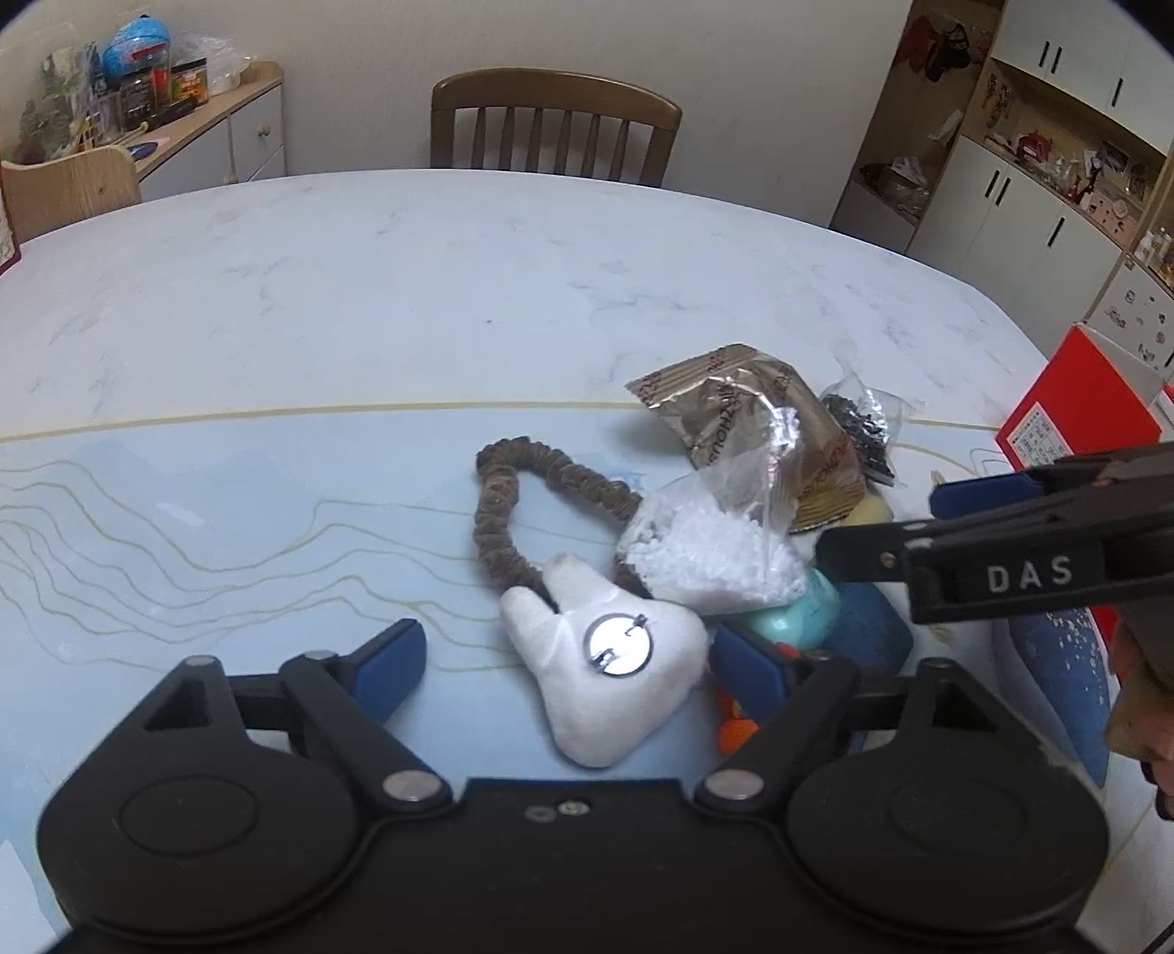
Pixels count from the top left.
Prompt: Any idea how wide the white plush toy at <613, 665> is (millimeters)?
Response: About 40 mm.

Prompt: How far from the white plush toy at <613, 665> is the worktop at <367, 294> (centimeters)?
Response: My estimate is 22.2 cm.

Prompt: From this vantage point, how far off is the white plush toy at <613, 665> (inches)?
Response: Approximately 4.9 in.

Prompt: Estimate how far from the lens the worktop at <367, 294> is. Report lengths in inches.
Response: Around 9.8 in.

